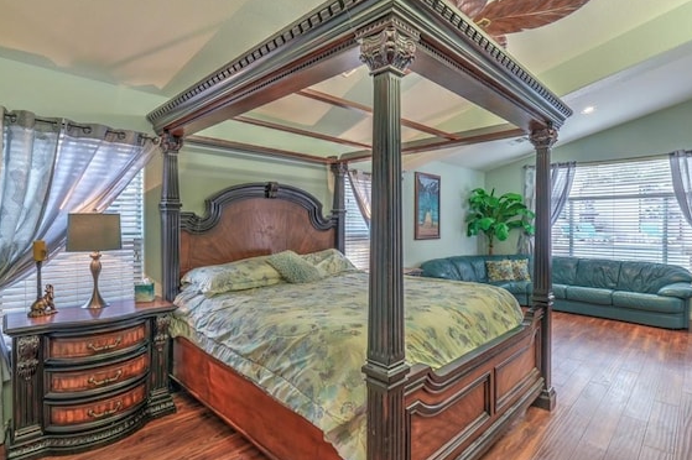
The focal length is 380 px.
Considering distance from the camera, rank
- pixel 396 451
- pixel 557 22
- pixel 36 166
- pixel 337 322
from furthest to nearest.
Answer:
pixel 557 22
pixel 36 166
pixel 337 322
pixel 396 451

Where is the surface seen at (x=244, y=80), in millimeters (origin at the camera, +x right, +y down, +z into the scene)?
(-543, -792, 1989)

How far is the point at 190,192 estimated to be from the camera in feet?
10.8

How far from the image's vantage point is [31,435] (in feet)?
6.84

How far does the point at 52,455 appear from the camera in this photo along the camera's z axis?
83.4 inches

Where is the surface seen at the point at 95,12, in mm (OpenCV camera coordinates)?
(-1398, -1212, 2060)

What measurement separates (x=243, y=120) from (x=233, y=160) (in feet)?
3.11

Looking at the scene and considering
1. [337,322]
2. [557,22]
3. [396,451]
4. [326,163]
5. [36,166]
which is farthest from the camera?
[326,163]

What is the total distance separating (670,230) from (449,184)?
3.19m

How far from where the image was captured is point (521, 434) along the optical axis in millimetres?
2461

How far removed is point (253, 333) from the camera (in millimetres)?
2167

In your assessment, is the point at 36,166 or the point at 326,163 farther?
the point at 326,163

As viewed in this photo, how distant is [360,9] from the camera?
55.9 inches

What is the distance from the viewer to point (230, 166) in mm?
3607

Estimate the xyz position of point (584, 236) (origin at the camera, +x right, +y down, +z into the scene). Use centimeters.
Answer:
(400, 12, 649)

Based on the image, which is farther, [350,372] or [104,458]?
[104,458]

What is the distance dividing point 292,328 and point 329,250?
2.16 m

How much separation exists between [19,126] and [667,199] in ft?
24.9

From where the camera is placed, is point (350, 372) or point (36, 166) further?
point (36, 166)

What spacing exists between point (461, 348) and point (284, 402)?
1.00 m

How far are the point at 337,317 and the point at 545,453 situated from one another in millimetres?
1492

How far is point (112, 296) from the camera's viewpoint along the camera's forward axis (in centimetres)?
288

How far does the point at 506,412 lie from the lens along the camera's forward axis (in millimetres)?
2396
